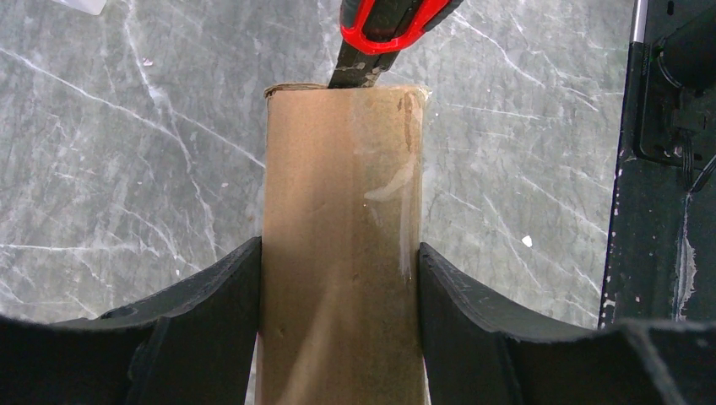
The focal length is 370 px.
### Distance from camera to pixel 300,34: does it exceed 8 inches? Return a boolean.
true

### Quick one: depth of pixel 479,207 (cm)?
Looks like 32.7 centimeters.

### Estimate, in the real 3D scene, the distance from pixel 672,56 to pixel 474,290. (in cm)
Just about 38.7 centimeters.

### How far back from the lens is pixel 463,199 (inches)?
Maybe 12.9 inches.

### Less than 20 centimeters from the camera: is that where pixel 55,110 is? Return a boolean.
false

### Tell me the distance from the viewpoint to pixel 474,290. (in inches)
Pixel 474,290 sits about 3.7 inches away.

